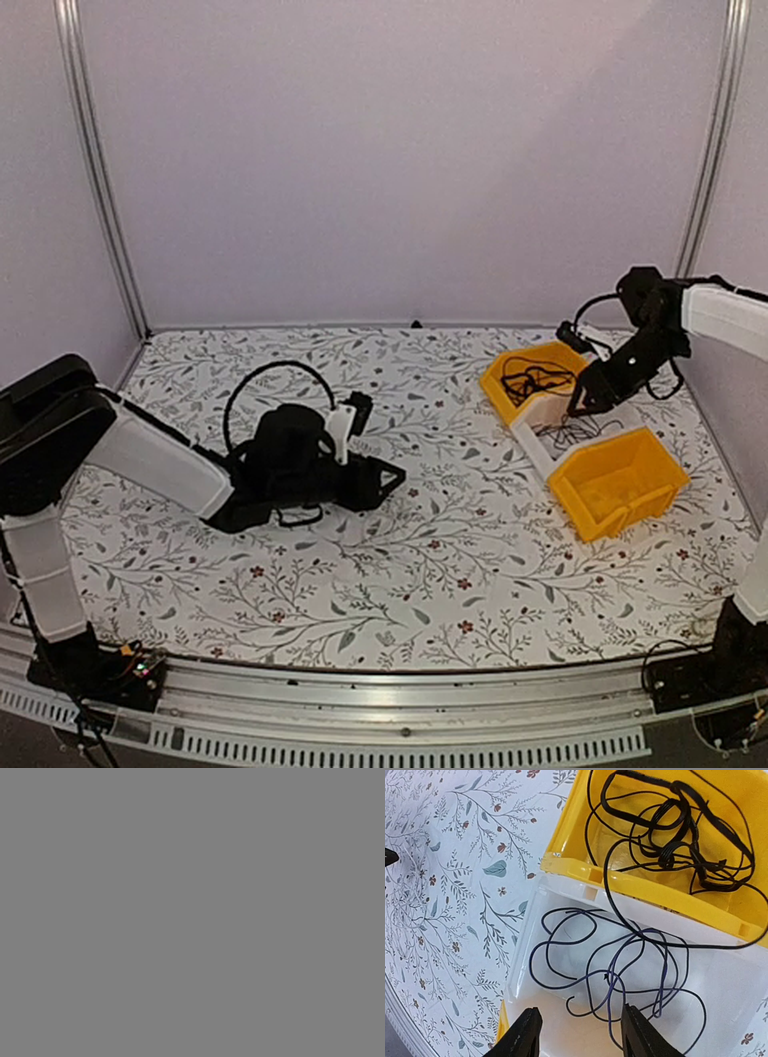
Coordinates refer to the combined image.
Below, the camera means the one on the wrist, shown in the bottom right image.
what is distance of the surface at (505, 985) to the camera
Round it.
8 in
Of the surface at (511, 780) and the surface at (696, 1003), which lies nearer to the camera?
The surface at (696, 1003)
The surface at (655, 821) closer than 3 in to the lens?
No
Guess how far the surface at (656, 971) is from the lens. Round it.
7 in
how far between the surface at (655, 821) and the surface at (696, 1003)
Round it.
7 in
